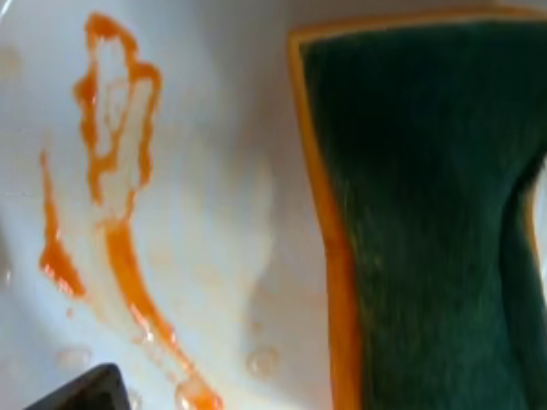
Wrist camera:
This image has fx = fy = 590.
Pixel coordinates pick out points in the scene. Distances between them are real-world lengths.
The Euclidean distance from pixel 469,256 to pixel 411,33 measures 4.3 centimetres.
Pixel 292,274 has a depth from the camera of 13.8 centimetres.
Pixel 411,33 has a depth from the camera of 9.7 centimetres.
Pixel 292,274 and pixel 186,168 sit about 3.4 centimetres from each other.
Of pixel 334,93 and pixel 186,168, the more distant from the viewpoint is pixel 186,168.
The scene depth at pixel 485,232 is 10.9 centimetres.
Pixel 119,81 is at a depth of 12.3 centimetres.
